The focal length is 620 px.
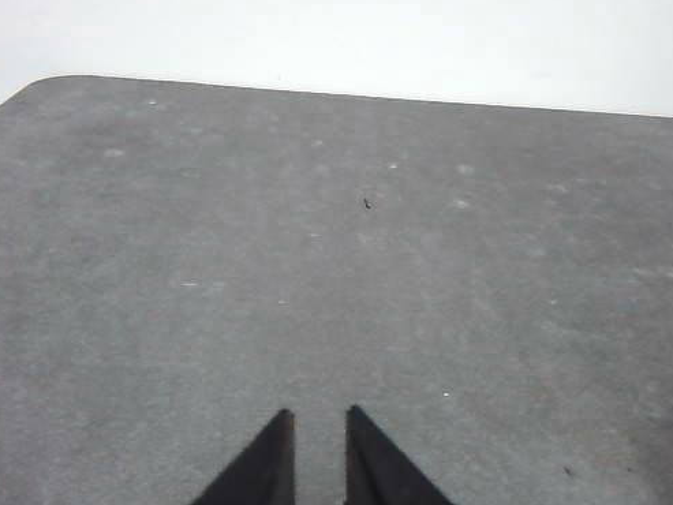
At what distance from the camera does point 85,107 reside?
0.615 meters

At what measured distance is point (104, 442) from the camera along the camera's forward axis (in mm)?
260

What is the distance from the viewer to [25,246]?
0.386 metres

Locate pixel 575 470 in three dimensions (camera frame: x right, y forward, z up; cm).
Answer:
(10.4, 27.1, -9.5)

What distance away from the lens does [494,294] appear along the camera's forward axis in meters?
0.388

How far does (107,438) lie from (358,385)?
0.388 feet

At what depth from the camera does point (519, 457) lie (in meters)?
0.275

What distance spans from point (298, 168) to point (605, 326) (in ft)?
0.906

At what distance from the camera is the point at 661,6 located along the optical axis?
0.682 meters

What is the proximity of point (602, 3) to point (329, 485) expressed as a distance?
626 mm

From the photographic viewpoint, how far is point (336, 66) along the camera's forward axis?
702 mm

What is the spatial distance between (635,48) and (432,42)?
0.739 ft

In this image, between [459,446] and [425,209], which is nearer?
[459,446]

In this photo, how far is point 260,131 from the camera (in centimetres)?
59.9

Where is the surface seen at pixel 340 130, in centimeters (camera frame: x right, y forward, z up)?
(0.4, 62.1, 12.1)

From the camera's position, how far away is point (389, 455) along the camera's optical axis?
98 mm

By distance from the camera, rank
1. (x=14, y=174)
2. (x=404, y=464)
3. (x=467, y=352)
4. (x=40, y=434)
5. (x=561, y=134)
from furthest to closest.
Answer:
(x=561, y=134) → (x=14, y=174) → (x=467, y=352) → (x=40, y=434) → (x=404, y=464)

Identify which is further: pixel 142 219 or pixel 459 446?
pixel 142 219

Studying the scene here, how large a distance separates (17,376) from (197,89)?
46.8cm

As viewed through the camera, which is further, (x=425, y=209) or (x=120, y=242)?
(x=425, y=209)

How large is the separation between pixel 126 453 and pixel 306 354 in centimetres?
10.2

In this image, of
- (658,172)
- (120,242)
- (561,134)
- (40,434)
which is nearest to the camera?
(40,434)

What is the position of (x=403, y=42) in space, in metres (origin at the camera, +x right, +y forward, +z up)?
(0.073, 0.692, 0.229)
